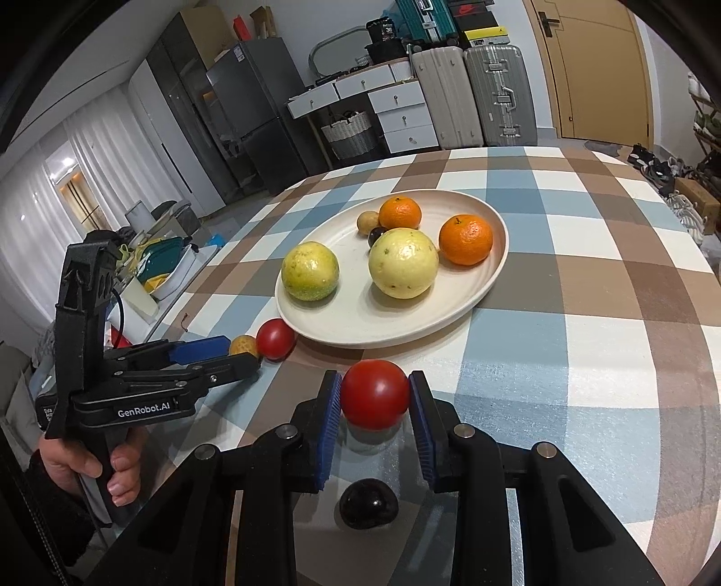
From the lens, the point at <496, 331> is about 18.1 centimeters away.
The estimated distance from the point at <496, 331> to the point at <339, 154> is 259.0 centimeters.
The camera sees the point at <339, 154> at a depth of 227.0 centimeters.
